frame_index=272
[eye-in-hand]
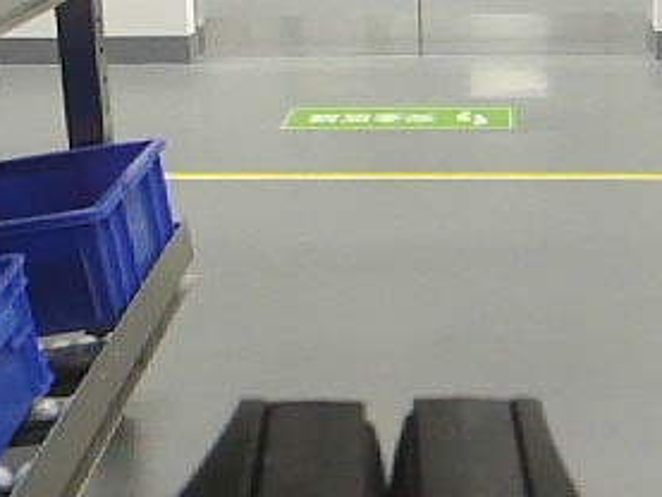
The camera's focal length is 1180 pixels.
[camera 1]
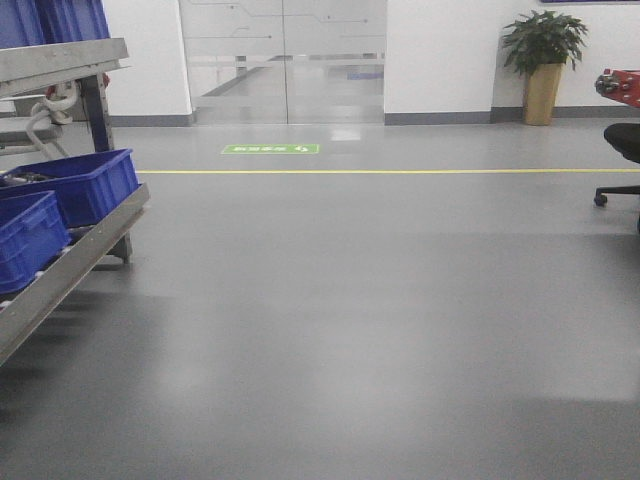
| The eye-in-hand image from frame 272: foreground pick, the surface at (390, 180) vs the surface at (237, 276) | the surface at (237, 276) |
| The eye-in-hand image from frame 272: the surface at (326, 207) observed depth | 2.9 m |
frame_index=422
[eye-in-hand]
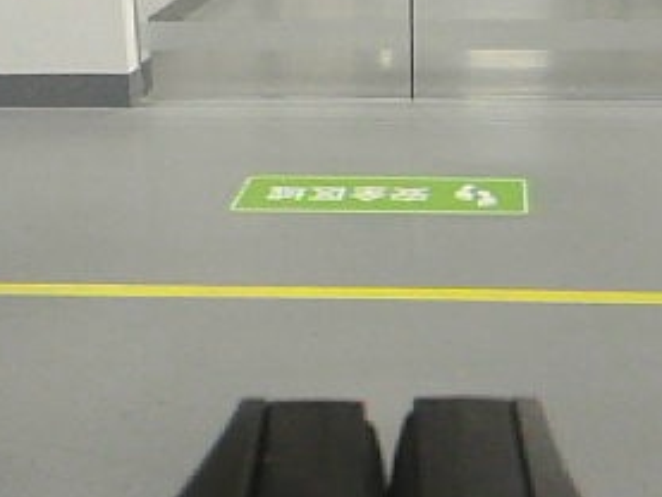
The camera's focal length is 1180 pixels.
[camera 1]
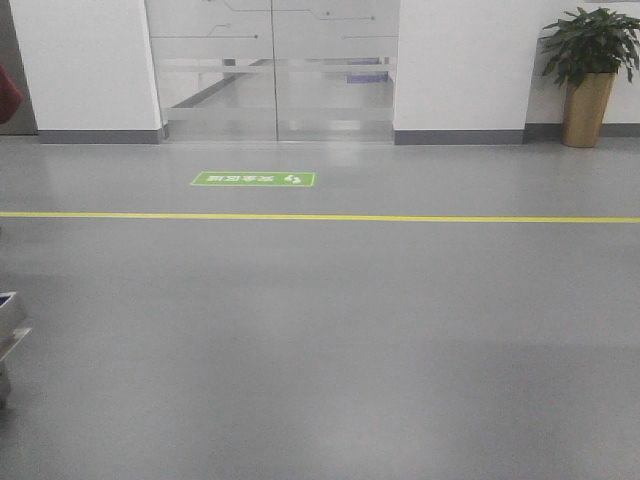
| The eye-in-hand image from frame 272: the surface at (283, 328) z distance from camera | 2.3 m |
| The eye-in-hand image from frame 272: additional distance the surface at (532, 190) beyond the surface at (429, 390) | 0.9 m |
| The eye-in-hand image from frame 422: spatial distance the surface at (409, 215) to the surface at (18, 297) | 0.9 m |
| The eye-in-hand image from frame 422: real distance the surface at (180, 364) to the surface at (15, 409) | 0.3 m |
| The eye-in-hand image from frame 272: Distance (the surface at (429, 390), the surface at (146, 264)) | 0.6 m |
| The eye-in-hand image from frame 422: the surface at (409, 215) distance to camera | 2.8 m |
